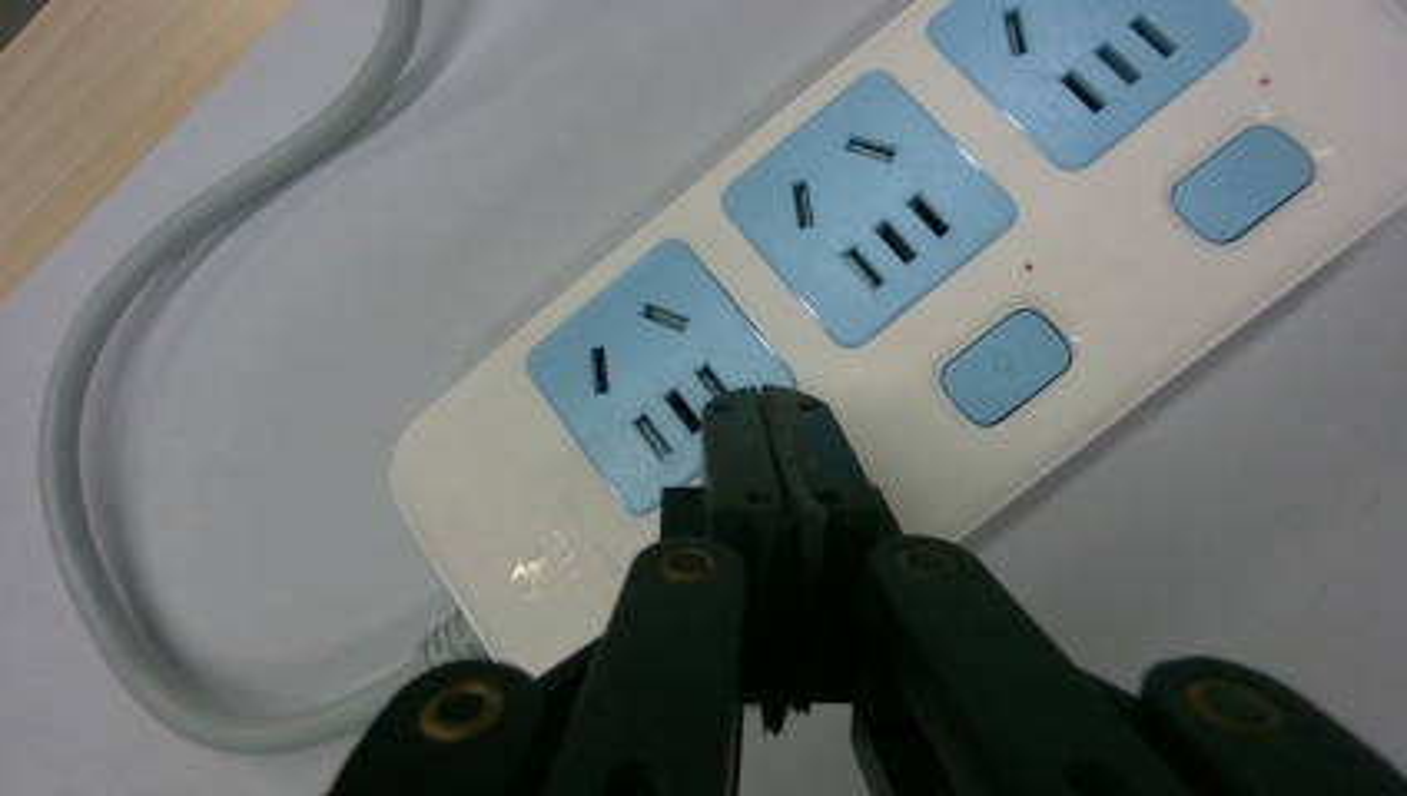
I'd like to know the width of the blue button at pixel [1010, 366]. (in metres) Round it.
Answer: roughly 0.01 m
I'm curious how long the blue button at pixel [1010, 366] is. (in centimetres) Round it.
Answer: roughly 2 cm
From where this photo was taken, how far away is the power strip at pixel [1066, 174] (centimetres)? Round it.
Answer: roughly 11 cm
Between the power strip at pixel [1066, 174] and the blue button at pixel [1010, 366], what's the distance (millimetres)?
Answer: roughly 31 mm
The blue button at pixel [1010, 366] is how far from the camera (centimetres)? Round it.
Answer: roughly 11 cm
